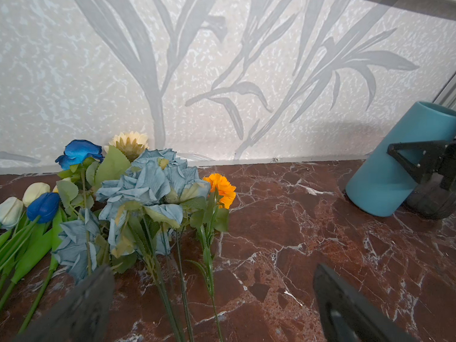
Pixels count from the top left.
As a shutter curtain closes across the frame starting from the left, which is hidden last, the cream sunflower at (129,142) or the tulips at (6,209)?
Answer: The cream sunflower
To carry something from the tulips at (6,209) over to the cream sunflower at (129,142), which direction in the camera image does the arm travel, left or right?
Answer: Right
